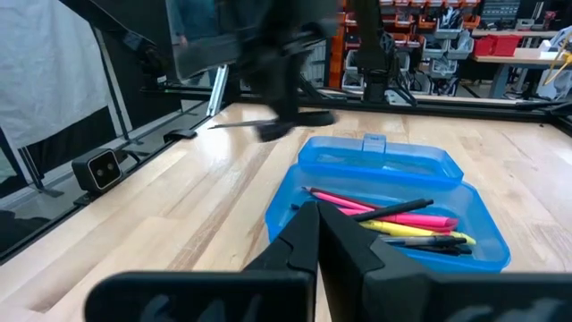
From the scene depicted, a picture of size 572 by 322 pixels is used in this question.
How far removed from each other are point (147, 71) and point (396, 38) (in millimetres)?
1691

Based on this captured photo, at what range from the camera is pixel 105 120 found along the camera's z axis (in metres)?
2.282

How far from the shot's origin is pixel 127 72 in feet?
7.944

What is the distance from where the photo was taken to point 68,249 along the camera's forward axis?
0.301 m

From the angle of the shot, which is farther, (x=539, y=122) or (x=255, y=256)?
(x=539, y=122)

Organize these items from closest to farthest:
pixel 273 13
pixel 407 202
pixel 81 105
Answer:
pixel 273 13 < pixel 407 202 < pixel 81 105

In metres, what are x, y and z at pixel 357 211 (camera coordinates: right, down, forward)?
(0.082, 0.057, 0.337)

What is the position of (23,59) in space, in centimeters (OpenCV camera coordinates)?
(-153.6, -59.8, 167.6)

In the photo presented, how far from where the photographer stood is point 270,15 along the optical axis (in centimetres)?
24.9

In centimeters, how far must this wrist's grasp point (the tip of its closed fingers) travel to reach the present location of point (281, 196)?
22.9

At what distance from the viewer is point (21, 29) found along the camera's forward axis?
1.654m

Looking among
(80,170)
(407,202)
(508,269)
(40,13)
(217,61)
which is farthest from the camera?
(40,13)

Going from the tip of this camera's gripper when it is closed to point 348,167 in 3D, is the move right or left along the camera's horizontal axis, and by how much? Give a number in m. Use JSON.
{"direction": "right", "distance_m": 0.070}

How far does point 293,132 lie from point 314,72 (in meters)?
2.079

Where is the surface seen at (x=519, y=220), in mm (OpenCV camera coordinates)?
(268, 67, 331)

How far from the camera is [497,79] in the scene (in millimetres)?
2132

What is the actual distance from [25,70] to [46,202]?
31.01 inches

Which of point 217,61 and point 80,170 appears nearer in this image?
point 217,61

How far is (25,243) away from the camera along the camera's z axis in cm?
31.0

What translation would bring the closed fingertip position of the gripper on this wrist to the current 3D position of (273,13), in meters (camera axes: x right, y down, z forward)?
(-0.023, -0.146, 0.140)

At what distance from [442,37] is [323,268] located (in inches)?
83.65

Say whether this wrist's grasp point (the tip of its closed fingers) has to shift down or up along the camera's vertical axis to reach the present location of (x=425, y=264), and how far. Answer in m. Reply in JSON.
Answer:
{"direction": "down", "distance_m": 0.070}

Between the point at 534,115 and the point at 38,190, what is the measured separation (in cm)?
240.9

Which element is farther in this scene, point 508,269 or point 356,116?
point 356,116

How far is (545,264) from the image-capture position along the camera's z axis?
275 millimetres

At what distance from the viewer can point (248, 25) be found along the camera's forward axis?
0.824ft

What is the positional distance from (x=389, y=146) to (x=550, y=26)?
3.660 meters
